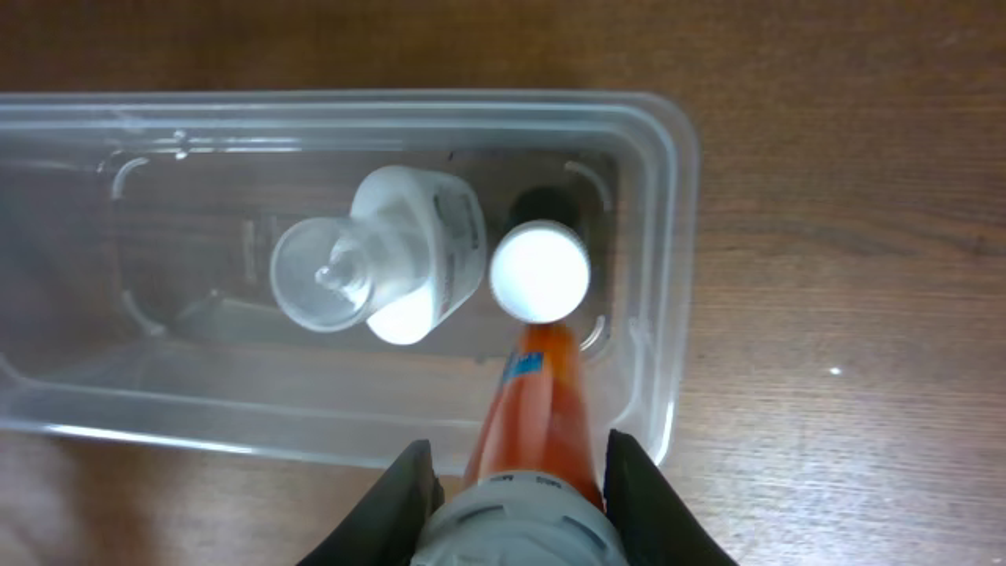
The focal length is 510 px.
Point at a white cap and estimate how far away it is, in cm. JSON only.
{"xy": [539, 268], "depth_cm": 15.5}
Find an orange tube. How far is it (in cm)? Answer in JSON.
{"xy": [536, 434], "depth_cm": 9.1}
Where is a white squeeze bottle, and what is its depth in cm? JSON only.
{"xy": [382, 266], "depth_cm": 14.8}
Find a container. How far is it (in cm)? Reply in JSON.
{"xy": [159, 183], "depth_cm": 29.2}
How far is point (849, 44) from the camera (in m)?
0.23
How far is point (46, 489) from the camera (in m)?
0.35
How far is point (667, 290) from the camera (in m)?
0.26
